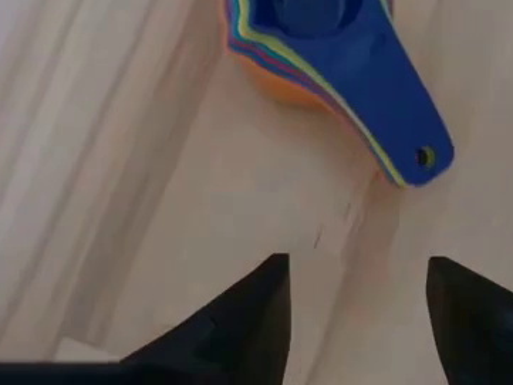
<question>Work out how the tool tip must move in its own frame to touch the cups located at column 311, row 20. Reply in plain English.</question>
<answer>1.8cm to the left, 6.2cm up and 13.4cm forward, gripper frame.</answer>
